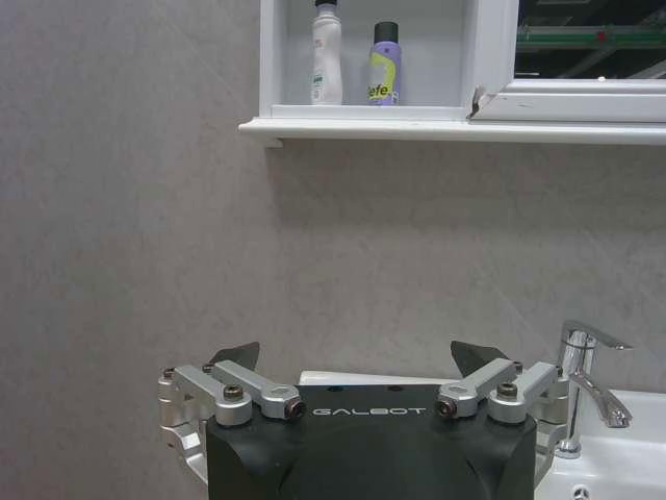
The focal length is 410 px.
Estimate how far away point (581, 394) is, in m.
0.538
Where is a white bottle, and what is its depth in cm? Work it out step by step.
Position in the image: (326, 52)
Opposite edges: (312, 52), (340, 52)
Size in the image = 340 - 312 = 28 px
Real size: about 3.8 cm
Depth = focal length * real size / size in the image = 410 * 3.8 / 28 = 55.6 cm
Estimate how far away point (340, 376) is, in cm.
63.9
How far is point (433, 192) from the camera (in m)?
0.618
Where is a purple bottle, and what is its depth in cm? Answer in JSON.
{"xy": [384, 65], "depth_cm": 54.5}
